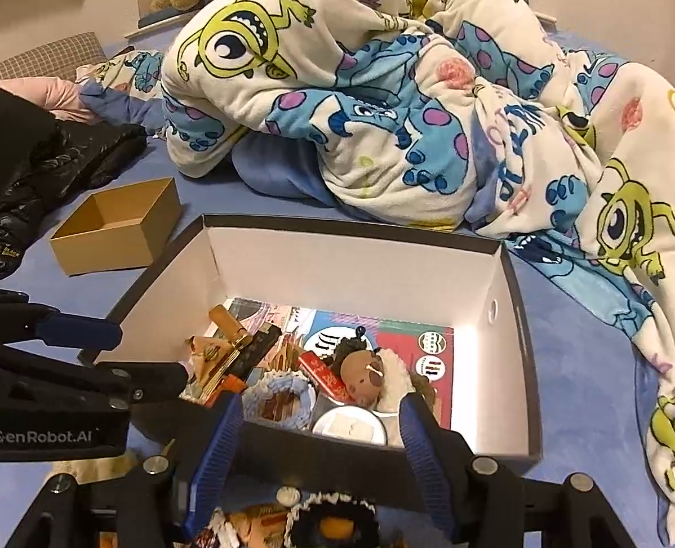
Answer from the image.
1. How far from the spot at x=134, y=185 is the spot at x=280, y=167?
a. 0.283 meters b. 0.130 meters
a. 0.283 meters
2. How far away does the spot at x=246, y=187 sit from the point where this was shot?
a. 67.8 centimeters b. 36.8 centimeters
a. 67.8 centimeters
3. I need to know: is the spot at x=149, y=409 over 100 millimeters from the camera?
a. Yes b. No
a. Yes
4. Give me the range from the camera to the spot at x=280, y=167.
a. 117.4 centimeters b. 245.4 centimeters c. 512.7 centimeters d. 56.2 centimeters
d. 56.2 centimeters
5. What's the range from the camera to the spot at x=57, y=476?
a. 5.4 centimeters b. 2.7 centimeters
a. 5.4 centimeters
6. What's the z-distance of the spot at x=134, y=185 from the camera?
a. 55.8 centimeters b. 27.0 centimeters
a. 55.8 centimeters
